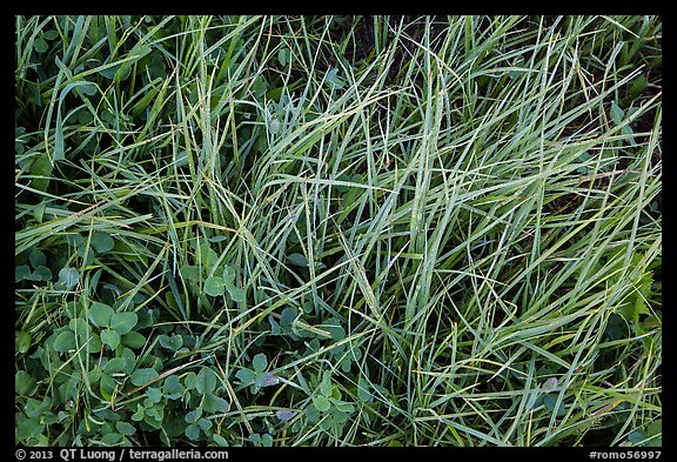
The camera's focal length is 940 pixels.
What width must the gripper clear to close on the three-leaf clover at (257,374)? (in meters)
0.040
